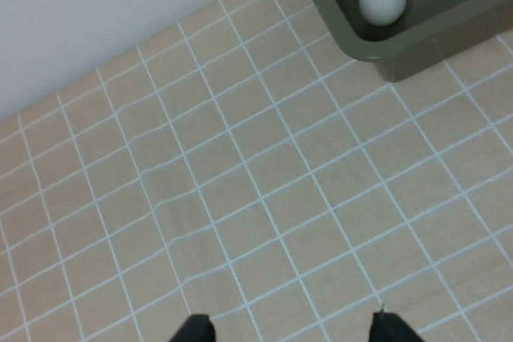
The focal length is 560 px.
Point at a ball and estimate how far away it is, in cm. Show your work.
Pixel: (382, 4)
Endpoints: (359, 4), (405, 4)
Size in the image = 405 - 359 = 46 px
Real size: about 3.9 cm
Distance from the camera = focal length * real size / size in the image = 560 * 3.9 / 46 = 47.5 cm
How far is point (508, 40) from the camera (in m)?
0.472
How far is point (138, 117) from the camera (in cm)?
54.5
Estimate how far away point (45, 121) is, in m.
0.574
